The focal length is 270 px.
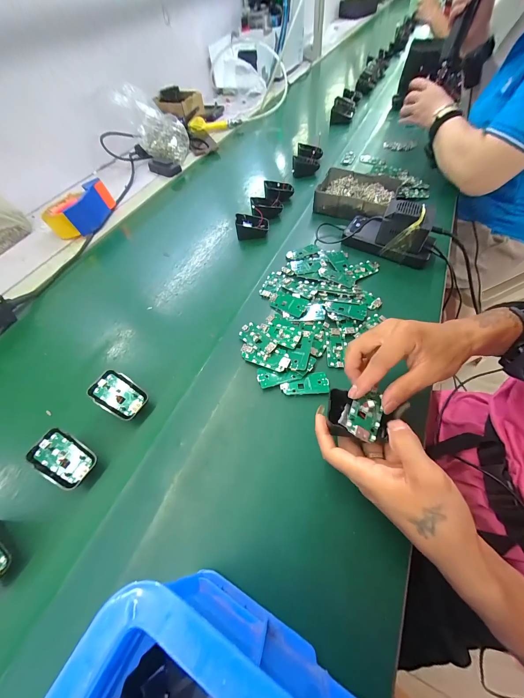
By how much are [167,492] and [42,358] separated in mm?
381

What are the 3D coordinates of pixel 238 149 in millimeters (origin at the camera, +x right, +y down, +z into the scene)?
(-85, -722, 962)

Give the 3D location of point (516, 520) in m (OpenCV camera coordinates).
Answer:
(0.286, 0.192, 0.298)

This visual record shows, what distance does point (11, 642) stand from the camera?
0.25 meters

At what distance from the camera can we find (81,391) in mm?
455

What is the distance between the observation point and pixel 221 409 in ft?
1.14

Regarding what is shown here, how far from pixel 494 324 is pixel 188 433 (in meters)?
0.37

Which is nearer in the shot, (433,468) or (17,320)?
(433,468)

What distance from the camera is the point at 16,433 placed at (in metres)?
0.43

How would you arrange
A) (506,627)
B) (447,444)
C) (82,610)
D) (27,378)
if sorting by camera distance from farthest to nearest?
(27,378)
(447,444)
(82,610)
(506,627)

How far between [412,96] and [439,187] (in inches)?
10.02

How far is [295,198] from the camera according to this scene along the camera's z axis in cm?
65.2

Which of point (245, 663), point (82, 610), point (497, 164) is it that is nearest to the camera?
point (245, 663)

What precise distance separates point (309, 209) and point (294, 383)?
1.398 ft

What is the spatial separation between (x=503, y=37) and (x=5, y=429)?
2.10 meters

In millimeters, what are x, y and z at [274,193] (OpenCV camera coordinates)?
(29, -354, 605)

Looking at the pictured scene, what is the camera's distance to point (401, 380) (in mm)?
271

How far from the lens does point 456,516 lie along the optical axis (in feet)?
0.63

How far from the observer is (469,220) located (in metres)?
0.65

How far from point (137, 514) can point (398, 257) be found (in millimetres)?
543

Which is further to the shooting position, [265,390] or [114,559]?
[265,390]

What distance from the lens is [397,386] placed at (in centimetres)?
27.2
